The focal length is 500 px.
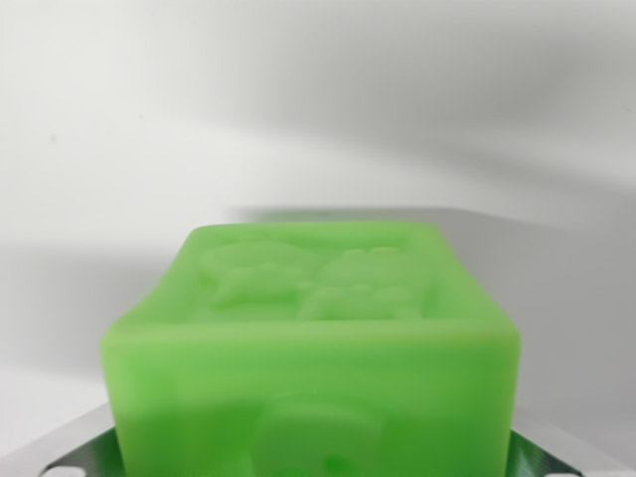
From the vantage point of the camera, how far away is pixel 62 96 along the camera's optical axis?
121 millimetres

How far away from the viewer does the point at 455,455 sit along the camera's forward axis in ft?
0.269

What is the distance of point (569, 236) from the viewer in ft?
0.429

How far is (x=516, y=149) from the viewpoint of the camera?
0.408ft

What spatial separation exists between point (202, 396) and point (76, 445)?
0.028 meters

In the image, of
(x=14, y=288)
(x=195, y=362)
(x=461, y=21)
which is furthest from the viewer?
(x=14, y=288)

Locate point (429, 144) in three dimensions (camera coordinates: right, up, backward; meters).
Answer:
(0.026, 0.024, -0.124)

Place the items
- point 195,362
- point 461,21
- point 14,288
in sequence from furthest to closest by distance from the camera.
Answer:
1. point 14,288
2. point 461,21
3. point 195,362

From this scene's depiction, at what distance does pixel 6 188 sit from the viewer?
12.8 cm

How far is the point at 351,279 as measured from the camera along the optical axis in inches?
3.50

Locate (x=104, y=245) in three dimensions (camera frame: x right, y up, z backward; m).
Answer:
(-0.058, -0.001, -0.133)

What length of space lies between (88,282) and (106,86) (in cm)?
5.1

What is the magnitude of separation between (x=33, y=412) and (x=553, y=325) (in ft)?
0.492

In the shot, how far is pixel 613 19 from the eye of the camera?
11.5cm

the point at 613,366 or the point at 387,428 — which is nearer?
the point at 387,428

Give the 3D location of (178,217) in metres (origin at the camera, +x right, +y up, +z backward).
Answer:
(-0.038, 0.006, -0.130)

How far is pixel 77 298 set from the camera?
0.450ft

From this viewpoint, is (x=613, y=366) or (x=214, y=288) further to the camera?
(x=613, y=366)

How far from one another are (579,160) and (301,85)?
0.071m

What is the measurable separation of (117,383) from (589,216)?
0.115 meters

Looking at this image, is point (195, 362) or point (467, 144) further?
point (467, 144)

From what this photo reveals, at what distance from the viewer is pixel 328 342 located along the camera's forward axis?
0.239 ft

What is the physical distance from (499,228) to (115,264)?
10.1 centimetres
